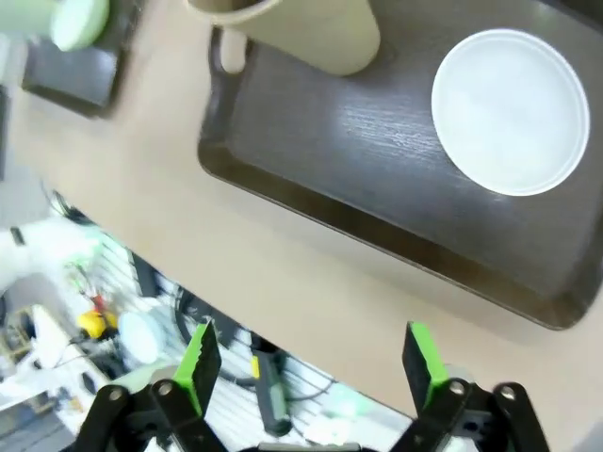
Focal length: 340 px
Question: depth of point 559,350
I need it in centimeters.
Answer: 24.1 centimeters

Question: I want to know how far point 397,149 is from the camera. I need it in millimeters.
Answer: 272 millimeters

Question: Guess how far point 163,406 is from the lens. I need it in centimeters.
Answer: 8.8 centimeters

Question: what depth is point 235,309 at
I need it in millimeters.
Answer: 380 millimeters

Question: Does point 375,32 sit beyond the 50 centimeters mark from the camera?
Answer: Nope

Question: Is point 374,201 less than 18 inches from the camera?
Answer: Yep

